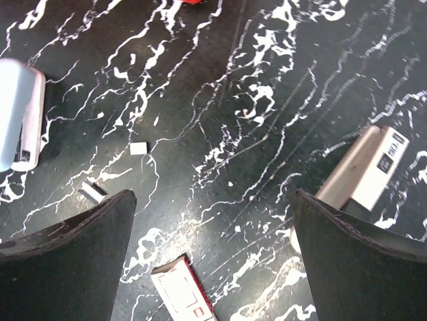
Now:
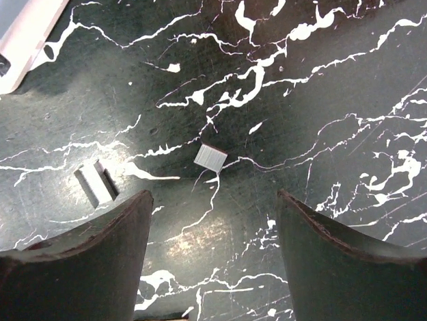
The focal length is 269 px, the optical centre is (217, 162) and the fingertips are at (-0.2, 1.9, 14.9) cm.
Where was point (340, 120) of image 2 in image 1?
[201, 91]
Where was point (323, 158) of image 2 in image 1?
[205, 116]
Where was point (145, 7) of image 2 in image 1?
[74, 96]
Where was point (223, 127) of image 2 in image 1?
[139, 130]
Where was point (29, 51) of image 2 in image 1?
[34, 143]
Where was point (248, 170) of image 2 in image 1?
[165, 145]
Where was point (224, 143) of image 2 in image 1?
[144, 137]
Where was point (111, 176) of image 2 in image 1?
[98, 185]
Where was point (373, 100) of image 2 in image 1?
[212, 71]
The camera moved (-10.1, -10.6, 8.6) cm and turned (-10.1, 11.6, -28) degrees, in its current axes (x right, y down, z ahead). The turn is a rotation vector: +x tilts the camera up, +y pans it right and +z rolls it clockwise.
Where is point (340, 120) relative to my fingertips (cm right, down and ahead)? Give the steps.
In image 1: (201, 91)
Lens distortion: small
Without the rotation = (201, 91) rotated by (10.1, -11.6, 28) degrees = (195, 24)
Parallax in x = 195 − 340 = -145 px
Pixels from centre = 195 − 217 = -22 px
Depth = (focal length × move right − pixels from centre × move ahead) ÷ parallax = (269 × (-10.1) − (-22) × 8.6) ÷ (-145) = (-2716.9 − (-189.2)) ÷ (-145) = -2527.7 ÷ (-145) = 17.4 cm
Right of the camera = (x − centre x) × depth ÷ focal length = (340 − 217) × 17.4 ÷ 269 = 8.0 cm
Down from the camera = (y − centre y) × depth ÷ focal length = (120 − 162) × 17.4 ÷ 269 = -2.7 cm
Offset = (right, down, depth) − fingertips = (8.0, -2.7, 17.4) − (-0.2, 1.9, 14.9) = (8.2, -4.6, 2.5) cm
Between the fingers? no
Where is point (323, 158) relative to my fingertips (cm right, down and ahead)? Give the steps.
In image 1: (205, 116)
Lens distortion: small
Without the rotation = (205, 116) rotated by (10.1, -11.6, 28) degrees = (186, 51)
Parallax in x = 186 − 323 = -137 px
Pixels from centre = 186 − 217 = -31 px
Depth = (focal length × move right − pixels from centre × move ahead) ÷ parallax = (269 × (-10.1) − (-31) × 8.6) ÷ (-137) = (-2716.9 − (-266.6)) ÷ (-137) = -2450.3 ÷ (-137) = 17.9 cm
Right of the camera = (x − centre x) × depth ÷ focal length = (323 − 217) × 17.9 ÷ 269 = 7.1 cm
Down from the camera = (y − centre y) × depth ÷ focal length = (158 − 162) × 17.9 ÷ 269 = -0.3 cm
Offset = (right, down, depth) − fingertips = (7.1, -0.3, 17.9) − (-0.2, 1.9, 14.9) = (7.3, -2.2, 3.0) cm
Between the fingers? no
